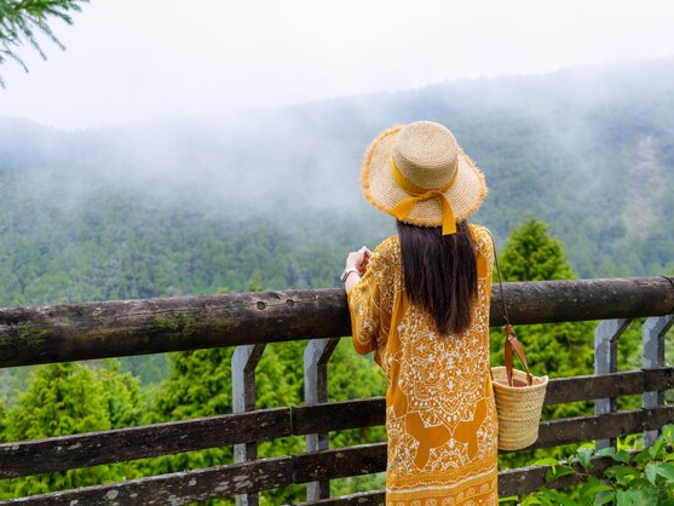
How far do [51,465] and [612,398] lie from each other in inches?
81.3

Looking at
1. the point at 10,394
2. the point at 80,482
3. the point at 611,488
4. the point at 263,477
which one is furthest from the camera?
the point at 10,394

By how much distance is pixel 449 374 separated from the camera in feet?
6.63

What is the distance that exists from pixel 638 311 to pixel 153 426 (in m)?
1.83

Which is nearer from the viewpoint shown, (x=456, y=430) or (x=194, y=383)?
(x=456, y=430)

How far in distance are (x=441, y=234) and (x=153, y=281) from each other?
7972cm

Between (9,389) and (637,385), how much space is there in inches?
1569

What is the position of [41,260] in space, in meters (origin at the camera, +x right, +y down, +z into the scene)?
(-33.51, 0.89, 79.08)

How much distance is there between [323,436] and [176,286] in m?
78.8

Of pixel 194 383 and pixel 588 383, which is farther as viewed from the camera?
pixel 194 383

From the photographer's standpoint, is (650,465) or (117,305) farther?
(650,465)

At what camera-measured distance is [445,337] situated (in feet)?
6.59

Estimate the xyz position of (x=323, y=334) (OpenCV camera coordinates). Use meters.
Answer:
(-0.04, 0.25, 2.16)

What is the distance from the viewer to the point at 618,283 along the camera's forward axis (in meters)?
2.66

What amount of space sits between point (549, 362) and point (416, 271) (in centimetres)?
1259

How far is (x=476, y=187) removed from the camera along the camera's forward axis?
204cm

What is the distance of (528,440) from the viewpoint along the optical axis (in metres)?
2.21

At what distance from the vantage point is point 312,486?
7.58 feet

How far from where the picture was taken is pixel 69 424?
12822 mm

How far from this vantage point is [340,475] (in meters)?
2.29

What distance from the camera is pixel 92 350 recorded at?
186cm

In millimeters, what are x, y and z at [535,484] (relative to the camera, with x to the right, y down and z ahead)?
(762, 890, 2657)

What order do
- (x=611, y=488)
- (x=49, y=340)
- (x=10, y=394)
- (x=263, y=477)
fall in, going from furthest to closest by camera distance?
(x=10, y=394), (x=611, y=488), (x=263, y=477), (x=49, y=340)
